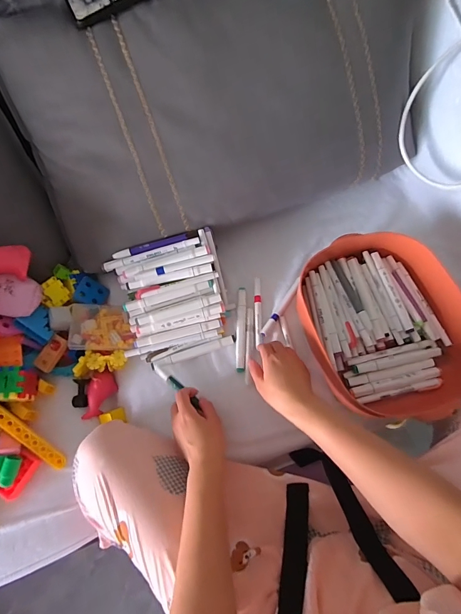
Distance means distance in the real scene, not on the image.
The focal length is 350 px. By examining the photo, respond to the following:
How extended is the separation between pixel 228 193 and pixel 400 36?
1.228 feet

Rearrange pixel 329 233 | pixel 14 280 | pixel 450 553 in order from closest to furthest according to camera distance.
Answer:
pixel 450 553
pixel 14 280
pixel 329 233

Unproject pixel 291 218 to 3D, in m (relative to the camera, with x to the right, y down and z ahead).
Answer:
(0.108, -0.158, 0.630)

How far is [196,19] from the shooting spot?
1.674ft

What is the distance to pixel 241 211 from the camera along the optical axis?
60.4cm

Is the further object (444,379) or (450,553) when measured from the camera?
(444,379)

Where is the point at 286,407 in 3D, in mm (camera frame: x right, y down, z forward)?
(74, 133, 471)

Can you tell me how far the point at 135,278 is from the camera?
22.99 inches

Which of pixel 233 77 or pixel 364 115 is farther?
pixel 364 115

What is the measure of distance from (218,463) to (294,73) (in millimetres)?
581

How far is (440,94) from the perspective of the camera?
1.982 ft

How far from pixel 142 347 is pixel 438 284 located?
1.586ft

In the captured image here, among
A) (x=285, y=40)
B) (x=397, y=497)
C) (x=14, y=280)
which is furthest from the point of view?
(x=14, y=280)

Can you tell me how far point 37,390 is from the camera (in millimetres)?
568

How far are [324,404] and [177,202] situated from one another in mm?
379

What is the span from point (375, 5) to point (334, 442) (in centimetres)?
64.6

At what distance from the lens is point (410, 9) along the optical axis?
565mm

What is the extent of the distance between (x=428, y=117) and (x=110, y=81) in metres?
0.538

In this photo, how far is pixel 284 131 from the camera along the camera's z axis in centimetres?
56.6

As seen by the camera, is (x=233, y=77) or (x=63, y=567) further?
(x=63, y=567)

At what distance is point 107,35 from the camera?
1.692ft

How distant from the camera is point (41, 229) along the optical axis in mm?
632

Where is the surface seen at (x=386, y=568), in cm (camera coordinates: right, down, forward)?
(18.0, 30.3, 41.0)
